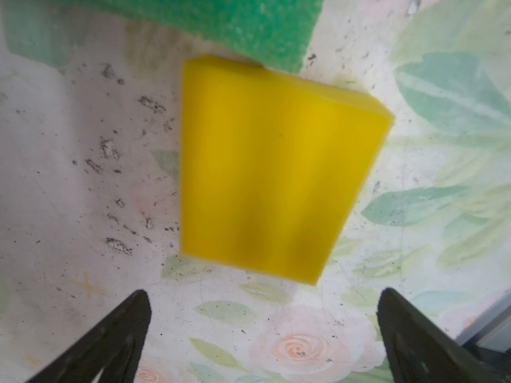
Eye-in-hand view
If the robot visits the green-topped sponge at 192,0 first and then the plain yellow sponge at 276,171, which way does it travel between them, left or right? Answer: right
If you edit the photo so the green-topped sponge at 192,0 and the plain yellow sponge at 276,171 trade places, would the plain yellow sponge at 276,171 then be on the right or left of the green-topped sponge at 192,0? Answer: left
